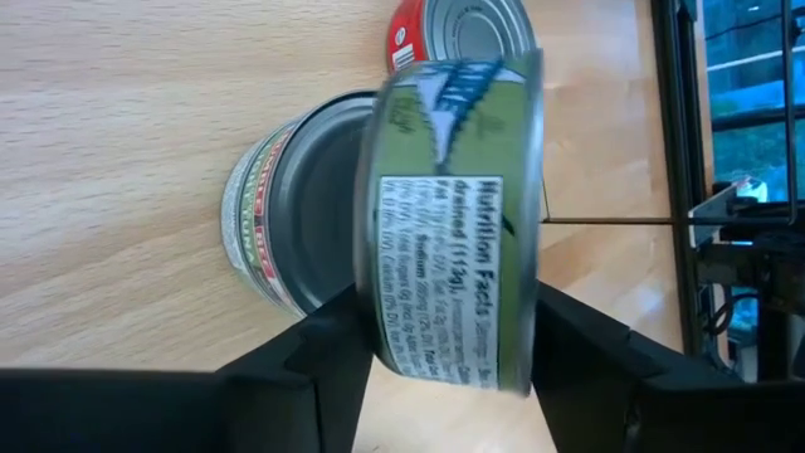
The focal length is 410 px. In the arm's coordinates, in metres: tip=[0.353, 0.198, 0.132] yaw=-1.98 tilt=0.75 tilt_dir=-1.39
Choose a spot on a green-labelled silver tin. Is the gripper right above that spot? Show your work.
Green-labelled silver tin: at (455, 225)
Spot straight below the gripper: (303, 279)
Offset right in the picture ≈ -0.022 m, ignoring height (the point only appears right of the landing spot because of the viewpoint)
Offset up in the picture ≈ 0.018 m
Picture right, in the arm's axes = (cos(yaw), sin(yaw)) = (cos(-1.98), sin(-1.98)) = (-0.398, -0.917)
Picture up, in the arm's axes = (-sin(yaw), cos(yaw)) = (0.917, -0.398)
Move = offset right * picture right + offset up * picture up = -0.022 * (-0.398, -0.917) + 0.018 * (0.917, -0.398) = (0.025, 0.013) m
Target = tip + move = (0.353, 0.198) + (0.025, 0.013) = (0.378, 0.211) m
Length of the move = sqrt(0.025^2 + 0.013^2) = 0.028 m
Lined up (within 0.02 m)? 0.028 >= 0.02, so no
